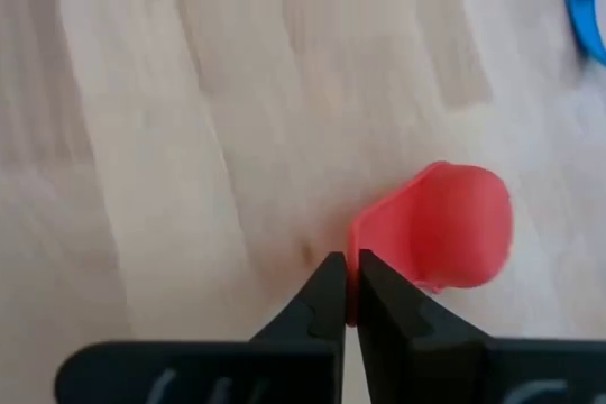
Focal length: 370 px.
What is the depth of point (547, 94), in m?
0.263
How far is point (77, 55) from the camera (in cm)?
13.4
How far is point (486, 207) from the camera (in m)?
0.140
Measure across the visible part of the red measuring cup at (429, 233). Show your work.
Real span ≈ 5.3 cm
Endpoints: (426, 168), (433, 291)
Span in pixels = √((433 − 426)² + (291 − 168)²) = 123 px
